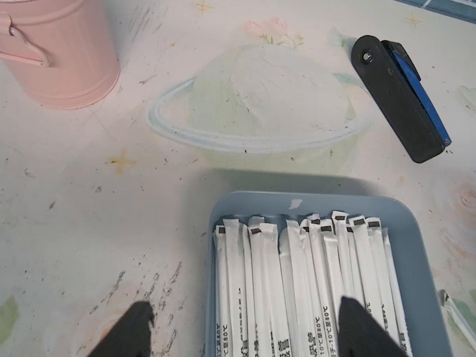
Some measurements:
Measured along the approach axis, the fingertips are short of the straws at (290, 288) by 9.8 cm.
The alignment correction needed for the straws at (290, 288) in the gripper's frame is 3.9 cm to the right and 12.2 cm down.
